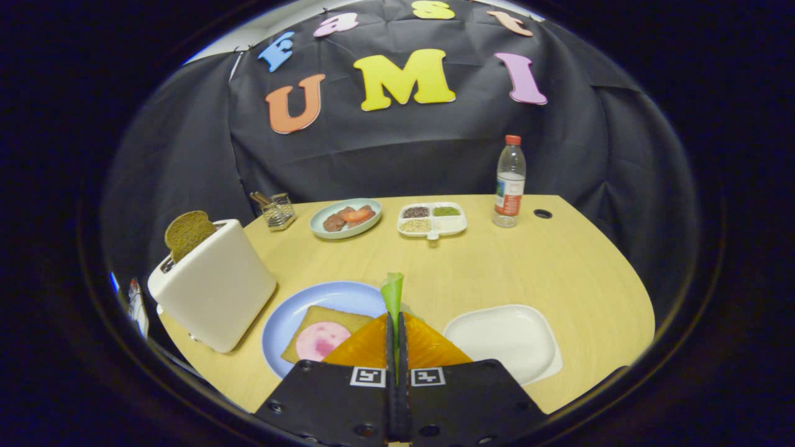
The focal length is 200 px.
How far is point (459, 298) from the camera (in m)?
0.271
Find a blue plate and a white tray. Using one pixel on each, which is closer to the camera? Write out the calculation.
Blue plate: pixel (351, 297), depth ≈ 27.6 cm
White tray: pixel (448, 225), depth ≈ 44.2 cm
Compare the depths: 27.6 < 44.2
Closer to the camera: blue plate
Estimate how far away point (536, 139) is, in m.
0.579
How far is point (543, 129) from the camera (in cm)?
54.4
